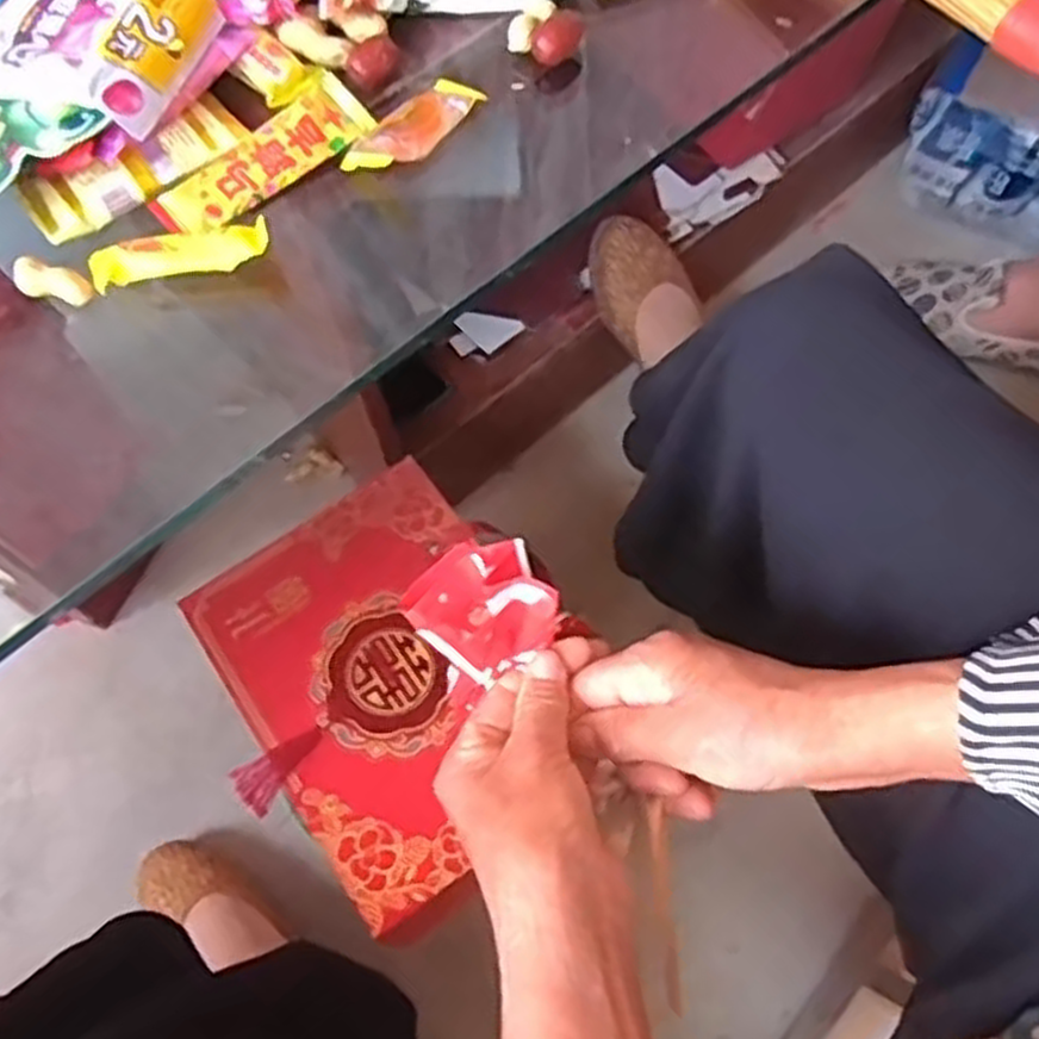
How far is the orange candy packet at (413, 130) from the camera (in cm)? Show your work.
Opposite edges: (351, 172), (459, 82)
Actual size ≈ 6.6 cm
Apparent size = sqrt((459 - 351)^2 + (172 - 82)^2) = 141 px
Focal length ≈ 940 px
Distance from the camera = focal length * actual size / apparent size = 940 * 6.6 / 141 = 44.0 cm
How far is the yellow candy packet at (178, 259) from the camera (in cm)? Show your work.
Opposite edges: (89, 272), (269, 238)
Actual size ≈ 8.0 cm
Apparent size = sqrt((269 - 89)^2 + (272 - 238)^2) = 183 px
Distance from the camera = focal length * actual size / apparent size = 940 * 8.0 / 183 = 41.1 cm
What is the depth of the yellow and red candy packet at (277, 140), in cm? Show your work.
Opposite edges: (168, 230), (348, 88)
Actual size ≈ 10.7 cm
Apparent size = sqrt((348 - 168)^2 + (230 - 88)^2) = 229 px
Distance from the camera = focal length * actual size / apparent size = 940 * 10.7 / 229 = 43.9 cm
